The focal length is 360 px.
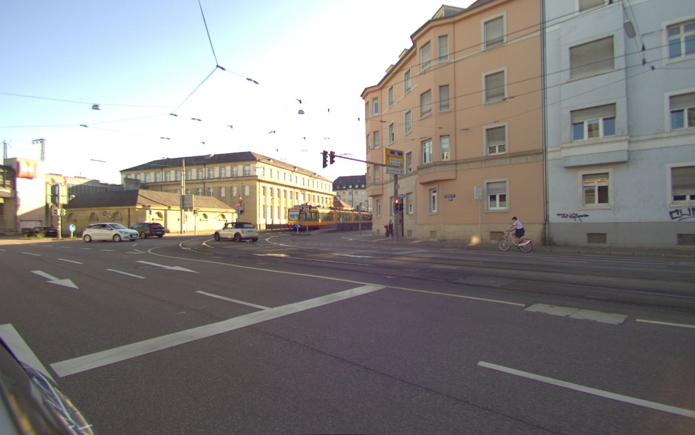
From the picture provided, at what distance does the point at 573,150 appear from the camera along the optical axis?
1940 cm

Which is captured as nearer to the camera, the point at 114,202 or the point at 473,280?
the point at 473,280

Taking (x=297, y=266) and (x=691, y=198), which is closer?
(x=297, y=266)

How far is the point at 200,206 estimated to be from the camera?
57172mm

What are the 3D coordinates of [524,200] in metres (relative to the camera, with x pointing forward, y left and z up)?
(21.57, -10.90, 0.93)

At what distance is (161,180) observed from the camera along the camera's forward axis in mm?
78381

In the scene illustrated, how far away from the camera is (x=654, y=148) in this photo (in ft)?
58.0

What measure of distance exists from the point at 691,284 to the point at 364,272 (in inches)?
296

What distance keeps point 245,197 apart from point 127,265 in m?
60.0

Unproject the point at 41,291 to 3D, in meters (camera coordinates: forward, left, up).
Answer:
(8.02, 6.67, -1.63)

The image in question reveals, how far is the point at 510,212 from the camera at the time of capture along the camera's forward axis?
22.1 m

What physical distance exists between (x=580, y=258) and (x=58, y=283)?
1888 centimetres

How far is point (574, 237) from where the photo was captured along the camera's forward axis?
780 inches

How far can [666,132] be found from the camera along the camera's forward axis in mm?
17413

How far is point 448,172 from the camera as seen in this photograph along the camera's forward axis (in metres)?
24.5

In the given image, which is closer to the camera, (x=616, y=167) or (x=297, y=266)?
(x=297, y=266)

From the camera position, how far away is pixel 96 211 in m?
47.6

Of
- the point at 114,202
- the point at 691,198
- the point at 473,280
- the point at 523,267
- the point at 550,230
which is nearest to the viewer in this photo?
the point at 473,280

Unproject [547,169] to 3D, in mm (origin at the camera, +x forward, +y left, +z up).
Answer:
(20856, -11847, 2621)

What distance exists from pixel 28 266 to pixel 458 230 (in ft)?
72.9

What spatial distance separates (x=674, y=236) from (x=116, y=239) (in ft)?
112

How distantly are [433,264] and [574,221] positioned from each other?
1215 centimetres

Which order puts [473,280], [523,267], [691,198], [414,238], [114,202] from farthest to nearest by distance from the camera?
[114,202] → [414,238] → [691,198] → [523,267] → [473,280]
